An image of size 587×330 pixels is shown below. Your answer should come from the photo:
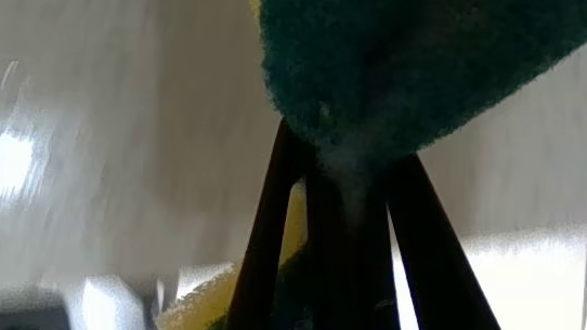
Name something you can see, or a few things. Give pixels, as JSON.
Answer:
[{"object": "sponge", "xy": [400, 1]}]

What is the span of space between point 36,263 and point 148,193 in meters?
0.031

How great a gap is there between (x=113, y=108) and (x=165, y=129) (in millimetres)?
12

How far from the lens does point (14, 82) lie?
0.146 meters

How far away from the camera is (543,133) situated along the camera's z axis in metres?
0.165

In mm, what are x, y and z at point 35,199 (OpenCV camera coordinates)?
(-58, 8, 154)

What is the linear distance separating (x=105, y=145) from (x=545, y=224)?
0.338 ft

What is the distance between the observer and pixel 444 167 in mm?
166

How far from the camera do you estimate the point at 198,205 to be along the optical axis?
16.1cm

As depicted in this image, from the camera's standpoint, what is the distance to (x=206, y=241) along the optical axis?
16.3cm

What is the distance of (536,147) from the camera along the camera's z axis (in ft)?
0.541

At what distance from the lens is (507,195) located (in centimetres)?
16.5

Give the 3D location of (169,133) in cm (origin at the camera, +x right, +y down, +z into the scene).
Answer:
(-2.8, -0.7, 15.5)

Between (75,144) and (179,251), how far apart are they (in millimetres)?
34

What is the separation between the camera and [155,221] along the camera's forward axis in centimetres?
16.0
